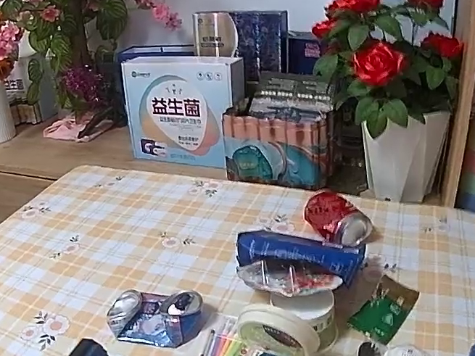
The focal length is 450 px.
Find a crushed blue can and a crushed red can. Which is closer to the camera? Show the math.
Crushed blue can: pixel (157, 317), depth ~ 52.3 cm
Crushed red can: pixel (338, 215), depth ~ 69.2 cm
Comparison: 52.3 < 69.2
Answer: crushed blue can
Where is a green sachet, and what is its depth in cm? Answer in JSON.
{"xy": [385, 309], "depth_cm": 53.5}
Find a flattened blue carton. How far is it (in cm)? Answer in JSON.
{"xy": [298, 255], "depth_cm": 50.7}
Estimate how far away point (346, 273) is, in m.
0.503
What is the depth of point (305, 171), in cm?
83.1
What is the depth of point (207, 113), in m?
0.917
